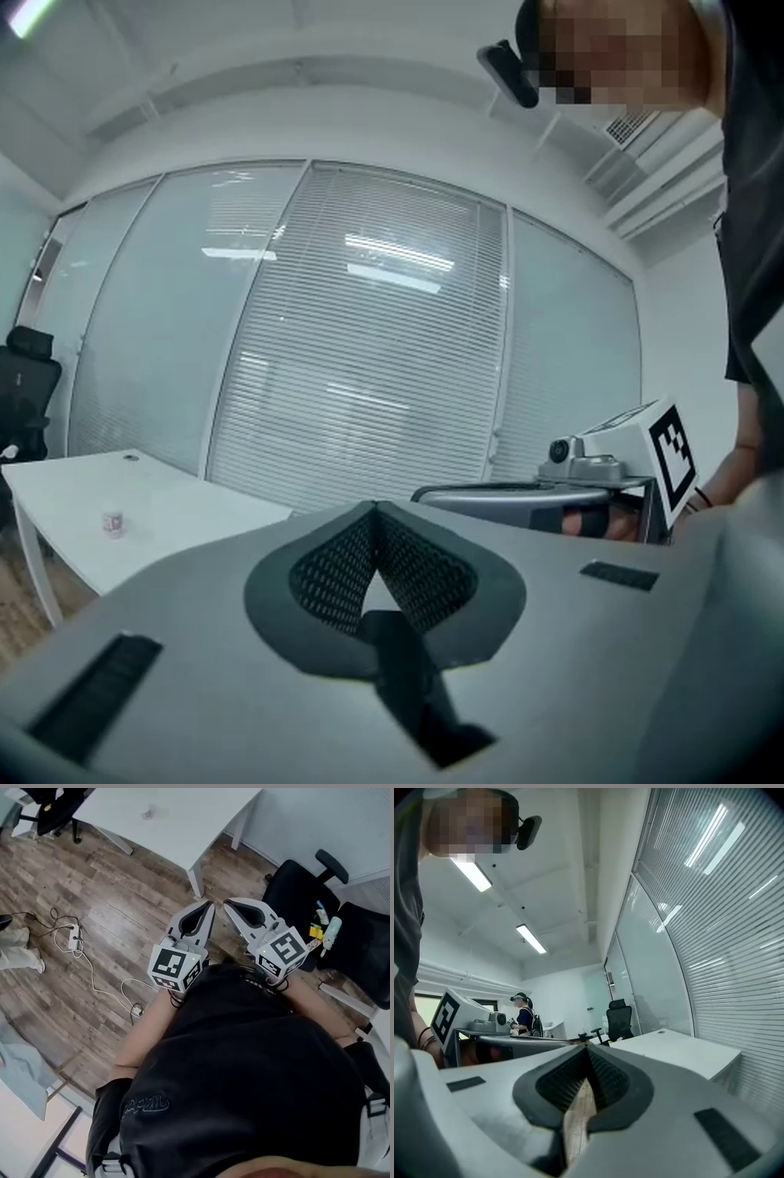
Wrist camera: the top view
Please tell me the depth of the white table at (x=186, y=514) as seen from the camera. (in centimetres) 46.3 cm
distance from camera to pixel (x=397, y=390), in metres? 0.835 m
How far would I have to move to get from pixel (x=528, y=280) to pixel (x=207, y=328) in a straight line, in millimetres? 1427 mm
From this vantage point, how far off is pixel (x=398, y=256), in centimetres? 88.3 cm
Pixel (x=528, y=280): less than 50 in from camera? yep
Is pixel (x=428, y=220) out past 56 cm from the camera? yep
